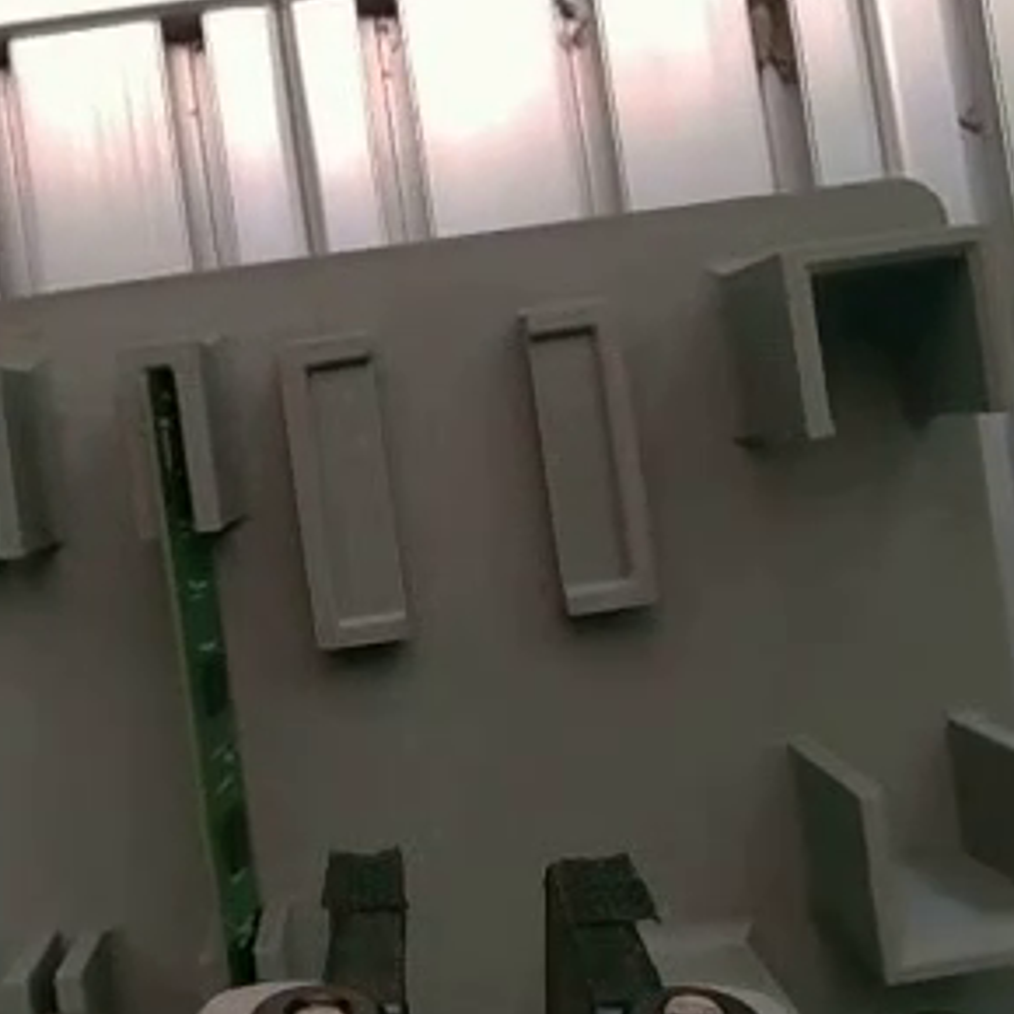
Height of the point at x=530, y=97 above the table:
0.0 cm
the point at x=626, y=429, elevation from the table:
1.9 cm
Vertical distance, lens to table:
27.9 cm
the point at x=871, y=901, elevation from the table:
4.3 cm
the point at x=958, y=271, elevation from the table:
4.0 cm
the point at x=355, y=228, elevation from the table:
0.0 cm
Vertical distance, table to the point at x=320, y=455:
1.6 cm
